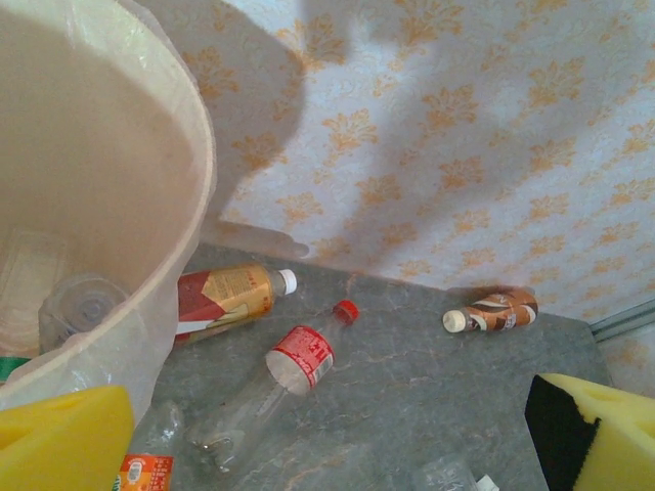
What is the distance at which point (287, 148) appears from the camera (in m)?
0.412

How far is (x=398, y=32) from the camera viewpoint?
1.042 feet

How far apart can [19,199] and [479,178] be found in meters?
0.451

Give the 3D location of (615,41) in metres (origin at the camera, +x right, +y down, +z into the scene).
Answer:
(0.242, -0.170, 0.330)

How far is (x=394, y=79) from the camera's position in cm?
35.2

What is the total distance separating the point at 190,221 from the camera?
170mm

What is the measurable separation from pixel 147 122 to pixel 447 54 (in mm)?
244

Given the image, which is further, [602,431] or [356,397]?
[356,397]

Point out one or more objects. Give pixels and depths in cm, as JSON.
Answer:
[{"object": "bin", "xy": [113, 194], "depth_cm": 31.5}]

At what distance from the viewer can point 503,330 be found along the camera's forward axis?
681 millimetres

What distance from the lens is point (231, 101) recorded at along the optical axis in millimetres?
364

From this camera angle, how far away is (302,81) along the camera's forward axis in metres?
0.350

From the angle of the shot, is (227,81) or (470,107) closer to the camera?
(227,81)

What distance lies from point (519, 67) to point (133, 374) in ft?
1.218

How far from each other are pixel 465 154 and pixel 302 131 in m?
0.176

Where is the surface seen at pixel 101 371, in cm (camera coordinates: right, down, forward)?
(-7.7, 4.4, 13.8)

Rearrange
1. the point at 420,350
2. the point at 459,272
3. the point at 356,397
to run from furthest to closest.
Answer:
the point at 459,272, the point at 420,350, the point at 356,397

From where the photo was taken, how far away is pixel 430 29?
1.040ft
